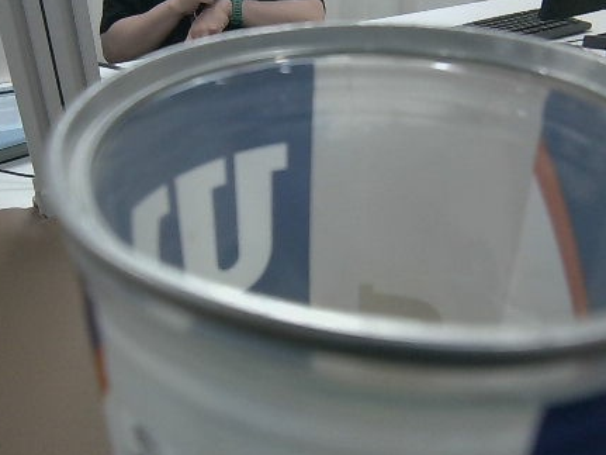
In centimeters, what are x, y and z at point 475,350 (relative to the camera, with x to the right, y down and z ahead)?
(2.0, 1.4, 7.7)

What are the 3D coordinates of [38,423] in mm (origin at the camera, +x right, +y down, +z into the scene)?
(-140, 103, 348)

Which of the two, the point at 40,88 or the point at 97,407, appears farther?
the point at 40,88

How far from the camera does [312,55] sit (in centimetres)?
22.1

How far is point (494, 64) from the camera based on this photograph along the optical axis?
165mm

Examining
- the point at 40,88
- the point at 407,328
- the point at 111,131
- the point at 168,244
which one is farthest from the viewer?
the point at 40,88

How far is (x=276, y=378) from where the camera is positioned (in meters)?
0.080

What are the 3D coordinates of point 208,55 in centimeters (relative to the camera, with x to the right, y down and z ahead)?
(-2.9, -5.3, 19.7)

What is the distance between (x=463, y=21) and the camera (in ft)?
4.366

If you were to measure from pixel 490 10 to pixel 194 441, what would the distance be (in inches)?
58.14

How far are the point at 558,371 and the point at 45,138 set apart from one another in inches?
18.42

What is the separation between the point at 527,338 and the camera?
81 millimetres

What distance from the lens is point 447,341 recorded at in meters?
0.076

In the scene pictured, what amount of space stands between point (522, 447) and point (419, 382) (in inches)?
0.83

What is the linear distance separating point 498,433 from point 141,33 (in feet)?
4.817

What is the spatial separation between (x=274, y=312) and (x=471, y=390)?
0.084 feet

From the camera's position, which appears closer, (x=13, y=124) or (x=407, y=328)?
(x=407, y=328)

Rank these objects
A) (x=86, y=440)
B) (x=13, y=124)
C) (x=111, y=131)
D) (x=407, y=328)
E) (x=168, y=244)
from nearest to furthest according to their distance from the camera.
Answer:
(x=407, y=328), (x=111, y=131), (x=168, y=244), (x=86, y=440), (x=13, y=124)

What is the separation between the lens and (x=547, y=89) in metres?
0.154

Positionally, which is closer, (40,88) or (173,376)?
(173,376)

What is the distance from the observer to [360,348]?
0.249 feet

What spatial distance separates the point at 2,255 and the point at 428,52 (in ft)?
1.243

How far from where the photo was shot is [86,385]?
1.216ft
